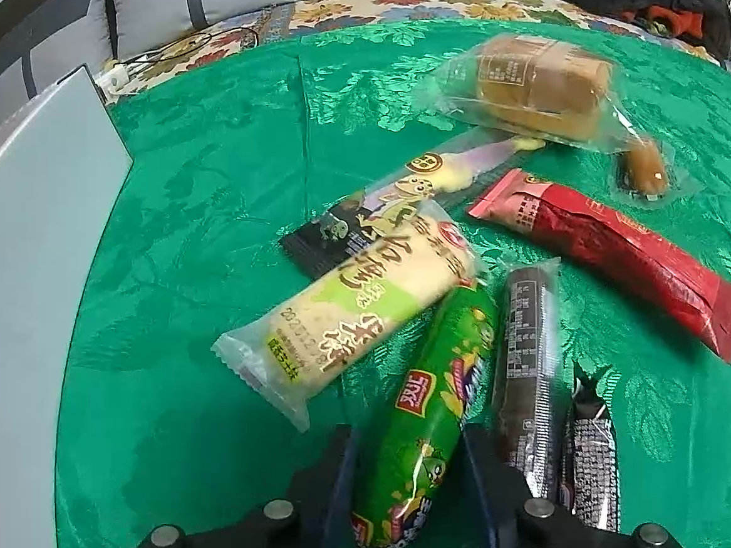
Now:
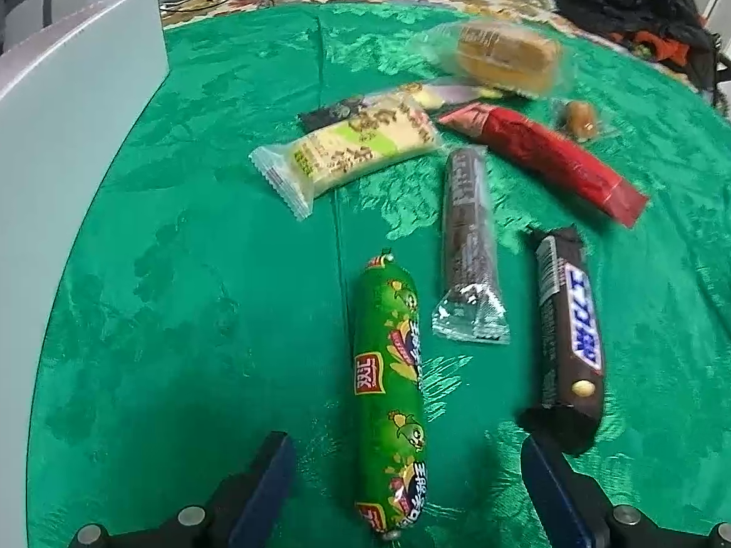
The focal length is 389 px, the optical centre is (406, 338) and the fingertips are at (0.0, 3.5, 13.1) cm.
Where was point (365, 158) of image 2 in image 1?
[371, 334]
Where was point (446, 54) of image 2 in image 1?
[467, 102]
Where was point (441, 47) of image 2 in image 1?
[459, 94]
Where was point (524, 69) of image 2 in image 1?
[575, 116]
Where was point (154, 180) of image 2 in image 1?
[121, 355]
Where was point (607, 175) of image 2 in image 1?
[704, 284]
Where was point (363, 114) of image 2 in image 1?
[362, 246]
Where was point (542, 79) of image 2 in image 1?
[593, 119]
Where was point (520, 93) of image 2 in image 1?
[570, 143]
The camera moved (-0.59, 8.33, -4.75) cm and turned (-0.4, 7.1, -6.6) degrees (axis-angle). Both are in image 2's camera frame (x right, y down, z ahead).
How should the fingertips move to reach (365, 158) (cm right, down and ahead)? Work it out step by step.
Same point in image 1: (371, 334)
Lens distortion: too large to triangulate
Depth by eye: about 17.6 cm
Right of the camera: about -2.0 cm
Down from the camera: about -8.9 cm
From the fingertips = (right, down, depth) - fingertips = (-2.0, -8.9, 17.6) - (0.0, 3.5, 13.1) = (-2.0, -12.4, 4.5) cm
Between the fingers? no
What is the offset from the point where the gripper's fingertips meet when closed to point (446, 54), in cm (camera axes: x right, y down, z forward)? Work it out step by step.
Same point in image 1: (467, 102)
Lens distortion: too large to triangulate
Depth by eye: about 22.7 cm
Right of the camera: about 2.9 cm
Down from the camera: about -20.8 cm
From the fingertips = (right, down, depth) - fingertips = (2.9, -20.8, 22.7) - (0.0, 3.5, 13.1) = (2.9, -24.3, 9.6) cm
Between the fingers? no
